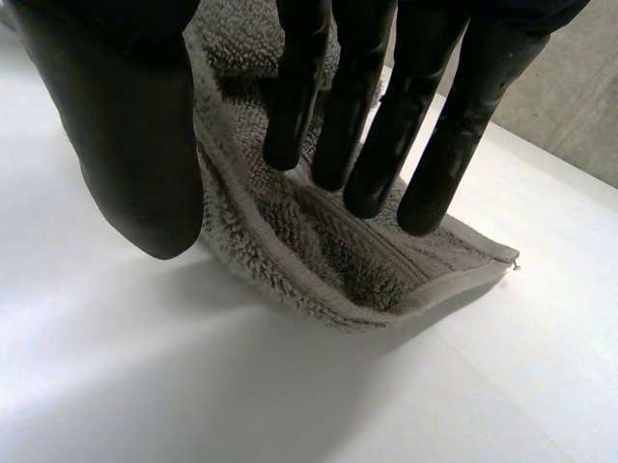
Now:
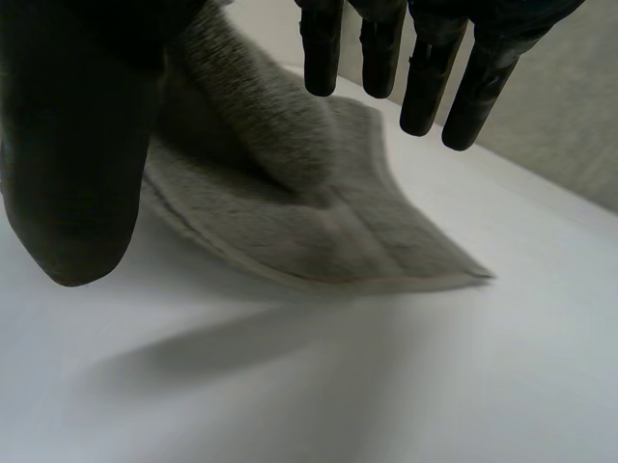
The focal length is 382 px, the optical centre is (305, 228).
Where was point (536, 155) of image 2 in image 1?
[516, 116]
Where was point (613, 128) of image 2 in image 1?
[589, 89]
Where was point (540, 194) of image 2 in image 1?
[519, 151]
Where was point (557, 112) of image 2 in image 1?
[538, 73]
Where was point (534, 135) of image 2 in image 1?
[515, 96]
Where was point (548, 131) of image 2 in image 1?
[529, 92]
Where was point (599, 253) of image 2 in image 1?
[571, 203]
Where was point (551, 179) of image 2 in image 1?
[529, 139]
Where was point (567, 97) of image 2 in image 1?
[548, 58]
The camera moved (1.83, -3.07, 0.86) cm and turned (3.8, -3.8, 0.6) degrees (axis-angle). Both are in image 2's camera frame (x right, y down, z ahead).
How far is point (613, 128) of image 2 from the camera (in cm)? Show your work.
Match in image 1: (589, 89)
Lens distortion: small
Without the rotation = (589, 89) rotated by (-3.8, 3.8, -0.6) degrees = (622, 107)
Disparity in y = 107 - 128 = -21 px
Pixels from centre = 107 - 228 = -121 px
Depth = (focal length · move down - pixels from centre · move ahead) / disparity = (382 · (-3.07) - (-121) · 0.86) / (-21) = (-1172.74 - (-104.06)) / (-21) = -1068.68 / (-21) = 50.9 cm
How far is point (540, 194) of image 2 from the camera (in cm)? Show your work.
Match in image 1: (519, 151)
Lens distortion: small
Without the rotation = (519, 151) rotated by (-3.8, 3.8, -0.6) degrees = (550, 172)
Disparity in y = 172 - 194 = -22 px
Pixels from centre = 172 - 228 = -56 px
Depth = (focal length · move down - pixels from centre · move ahead) / disparity = (382 · (-3.07) - (-56) · 0.86) / (-22) = (-1172.74 - (-48.16)) / (-22) = -1124.58 / (-22) = 51.1 cm
